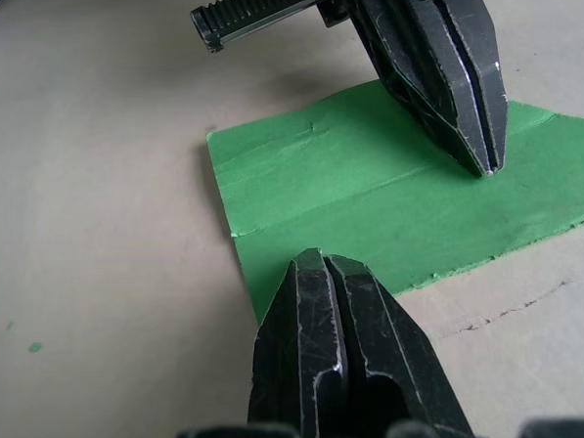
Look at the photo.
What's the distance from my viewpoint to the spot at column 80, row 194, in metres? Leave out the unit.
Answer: 0.141
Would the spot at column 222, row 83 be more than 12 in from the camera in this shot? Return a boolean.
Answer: False
